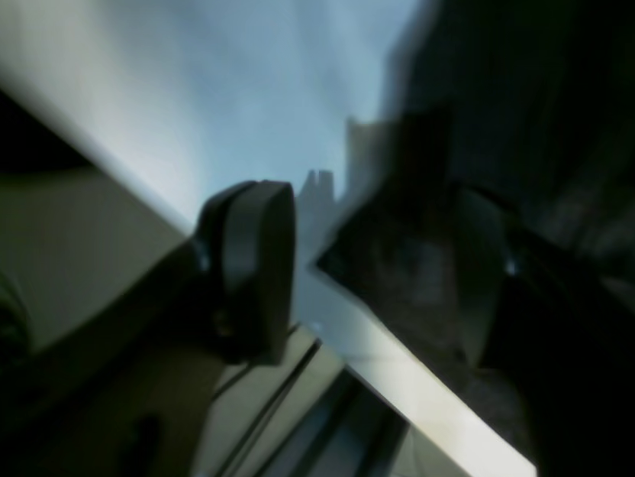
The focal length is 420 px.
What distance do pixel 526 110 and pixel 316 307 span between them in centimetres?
13.7

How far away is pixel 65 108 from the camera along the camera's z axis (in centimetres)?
25.2

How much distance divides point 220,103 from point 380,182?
88mm

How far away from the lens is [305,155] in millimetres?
197

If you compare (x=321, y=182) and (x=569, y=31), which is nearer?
(x=569, y=31)

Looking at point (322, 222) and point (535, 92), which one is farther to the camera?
point (322, 222)

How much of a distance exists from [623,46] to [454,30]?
0.185 feet

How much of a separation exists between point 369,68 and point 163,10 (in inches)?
4.11

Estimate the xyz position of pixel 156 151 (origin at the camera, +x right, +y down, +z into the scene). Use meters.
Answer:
(-0.083, -0.045, 0.235)

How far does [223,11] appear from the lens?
7.59 inches

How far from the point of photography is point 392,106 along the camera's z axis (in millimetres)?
168

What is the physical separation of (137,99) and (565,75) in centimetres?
20.0

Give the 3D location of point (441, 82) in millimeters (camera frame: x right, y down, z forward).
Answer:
(45, -57, 150)

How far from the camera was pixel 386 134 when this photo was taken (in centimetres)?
17.3

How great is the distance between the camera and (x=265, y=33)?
0.187 metres

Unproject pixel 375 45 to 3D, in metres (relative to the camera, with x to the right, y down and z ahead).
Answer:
(0.023, -0.077, 0.167)

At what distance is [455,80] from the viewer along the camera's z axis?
0.483 ft

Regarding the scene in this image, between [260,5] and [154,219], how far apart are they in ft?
0.424

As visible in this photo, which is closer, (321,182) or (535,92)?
(535,92)

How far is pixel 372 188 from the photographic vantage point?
0.599ft

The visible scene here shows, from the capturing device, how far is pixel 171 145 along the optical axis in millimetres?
229
